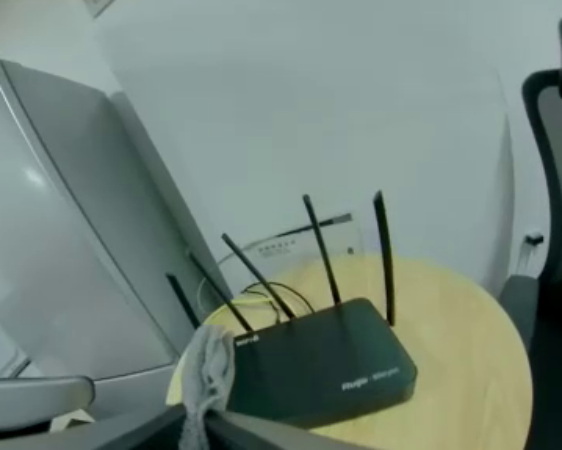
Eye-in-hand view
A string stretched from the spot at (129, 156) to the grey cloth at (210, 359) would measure 83.7 cm.
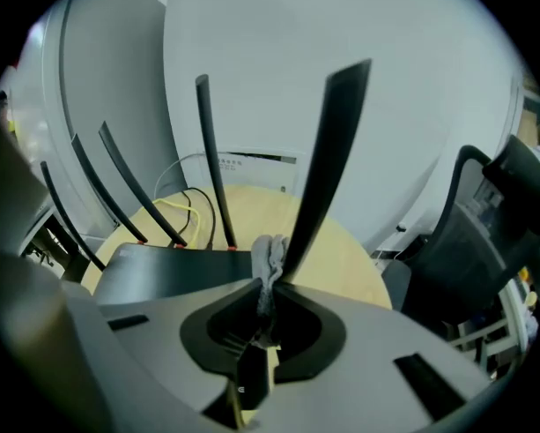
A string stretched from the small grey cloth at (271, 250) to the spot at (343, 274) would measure 16.1 cm.
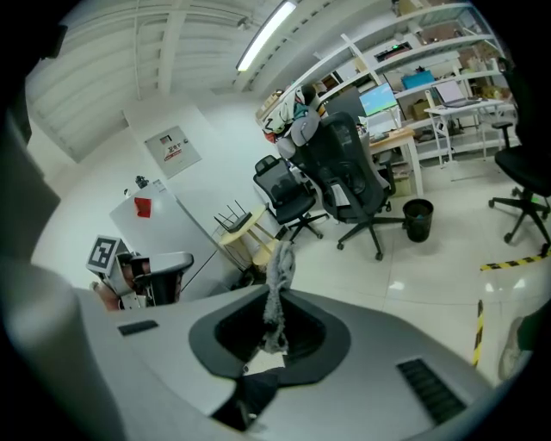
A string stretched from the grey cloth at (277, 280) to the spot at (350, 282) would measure 106.9 cm.
